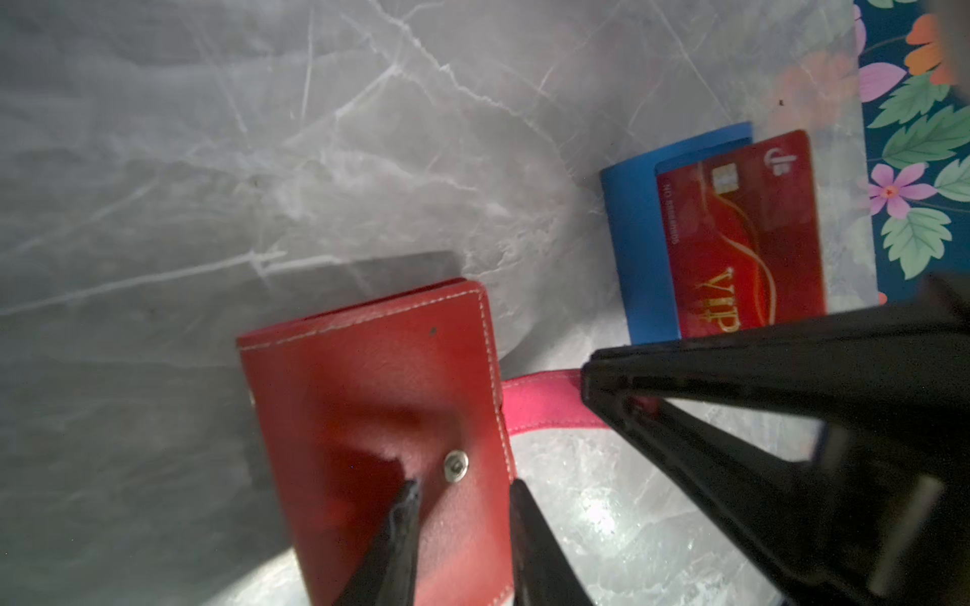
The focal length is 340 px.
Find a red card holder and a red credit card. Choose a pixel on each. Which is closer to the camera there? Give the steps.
Red card holder: pixel (375, 386), depth ≈ 9.4 cm
Red credit card: pixel (739, 200), depth ≈ 14.5 cm
Comparison: 9.4 < 14.5
Closer: red card holder
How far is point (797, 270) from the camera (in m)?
0.14
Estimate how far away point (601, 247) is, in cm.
16.7
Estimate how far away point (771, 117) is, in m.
0.26
